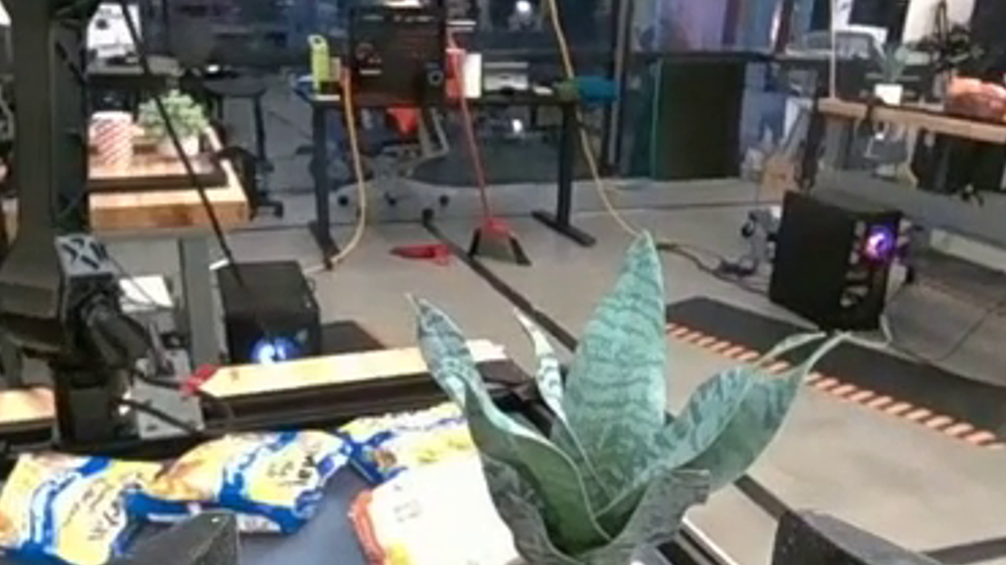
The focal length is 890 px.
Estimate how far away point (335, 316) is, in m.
3.32
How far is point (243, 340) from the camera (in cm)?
212.6
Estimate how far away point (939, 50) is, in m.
3.37
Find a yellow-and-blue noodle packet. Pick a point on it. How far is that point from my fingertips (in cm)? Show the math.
Where the fingertips would meet: at (529, 555), depth: about 10.9 cm
Yellow-and-blue noodle packet: at (259, 476), depth: about 62.4 cm
Forward = object depth - fingertip depth = 62.4 - 10.9 = 51.5 cm
Right of the fingertips: about -13.9 cm
Down from the fingertips: about 3.2 cm
Straight-line distance = sqrt(forward^2 + right^2 + down^2) = sqrt(51.5^2 + (-13.9)^2 + 3.2^2) = 53.4 cm
